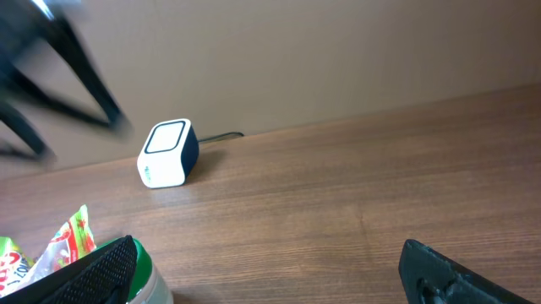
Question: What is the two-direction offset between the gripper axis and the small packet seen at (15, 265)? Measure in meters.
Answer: Shift 0.303 meters left and 0.189 meters down.

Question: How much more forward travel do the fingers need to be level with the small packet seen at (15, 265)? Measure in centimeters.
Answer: 16.6 centimeters in the pointing direction.

